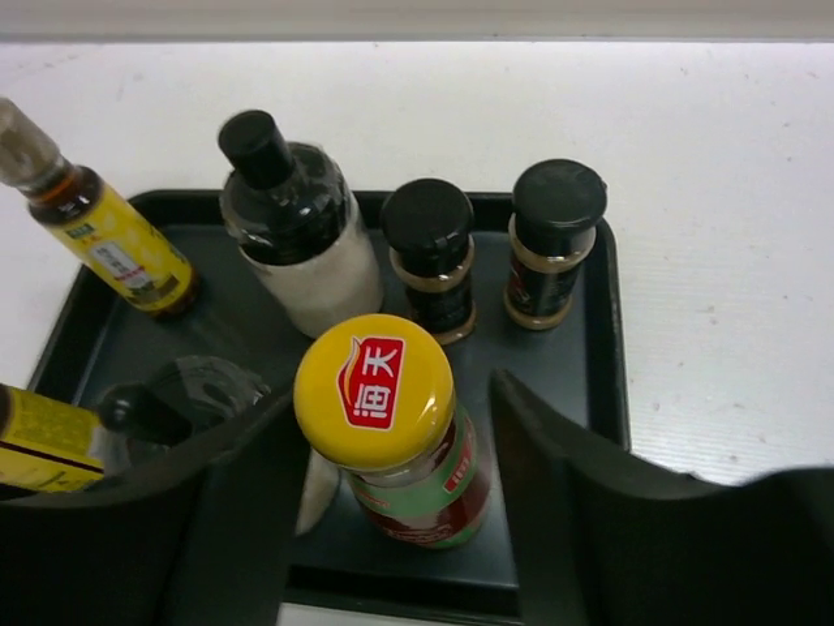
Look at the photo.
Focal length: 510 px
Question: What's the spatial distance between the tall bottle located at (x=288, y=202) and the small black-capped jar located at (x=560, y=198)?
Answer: I get 11.9 centimeters.

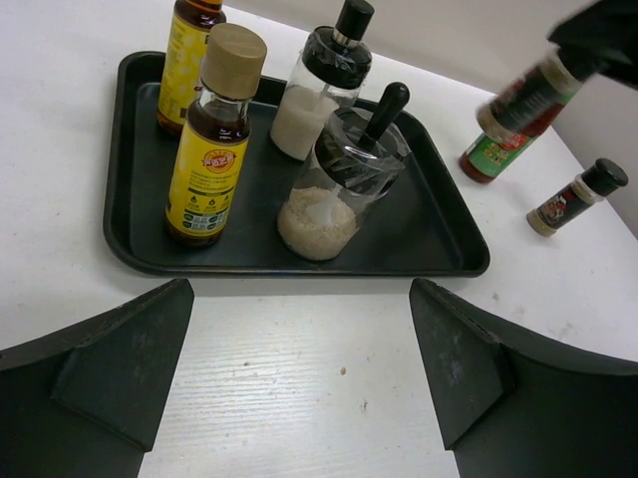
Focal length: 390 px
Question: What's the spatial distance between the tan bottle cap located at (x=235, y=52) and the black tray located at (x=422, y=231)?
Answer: I get 27.8 centimeters.

